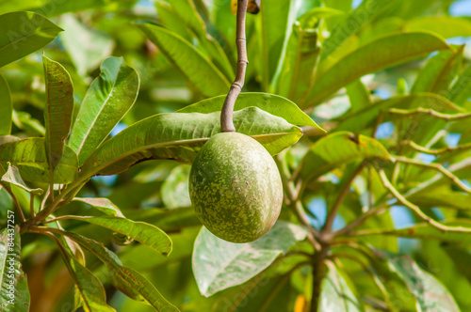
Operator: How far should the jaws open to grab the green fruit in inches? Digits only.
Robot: 2.4
